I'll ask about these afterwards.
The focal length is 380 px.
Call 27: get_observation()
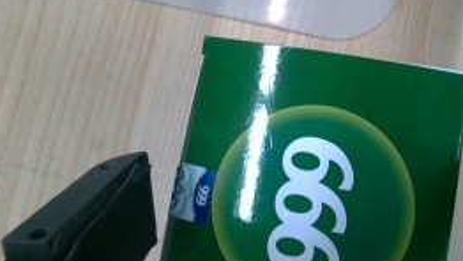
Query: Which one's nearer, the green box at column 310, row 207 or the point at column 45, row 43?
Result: the green box at column 310, row 207
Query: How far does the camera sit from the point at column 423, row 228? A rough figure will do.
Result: 9 centimetres
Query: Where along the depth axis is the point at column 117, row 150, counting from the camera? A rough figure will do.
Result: 20 centimetres
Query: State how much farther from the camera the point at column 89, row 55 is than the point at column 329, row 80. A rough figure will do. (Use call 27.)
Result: 11 centimetres
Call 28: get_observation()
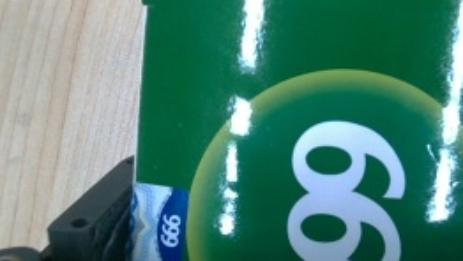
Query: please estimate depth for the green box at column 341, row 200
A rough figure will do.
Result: 7 centimetres
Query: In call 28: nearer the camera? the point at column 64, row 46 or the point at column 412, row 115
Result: the point at column 412, row 115
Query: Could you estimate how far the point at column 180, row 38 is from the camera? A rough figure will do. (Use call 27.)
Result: 20 centimetres
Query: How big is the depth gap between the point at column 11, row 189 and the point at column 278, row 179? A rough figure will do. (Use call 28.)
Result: 9 centimetres
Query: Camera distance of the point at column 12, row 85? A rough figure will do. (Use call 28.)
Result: 16 centimetres
